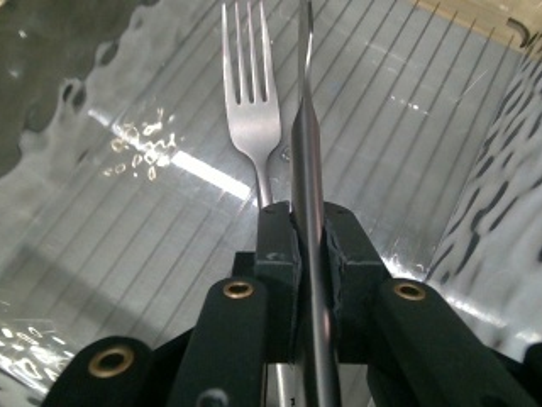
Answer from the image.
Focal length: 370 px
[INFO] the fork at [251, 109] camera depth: 16.8 centimeters
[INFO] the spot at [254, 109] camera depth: 16.8 centimeters
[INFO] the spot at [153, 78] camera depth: 17.1 centimeters
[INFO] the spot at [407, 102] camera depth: 17.4 centimeters
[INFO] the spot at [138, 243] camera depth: 14.9 centimeters
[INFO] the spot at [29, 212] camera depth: 14.5 centimeters
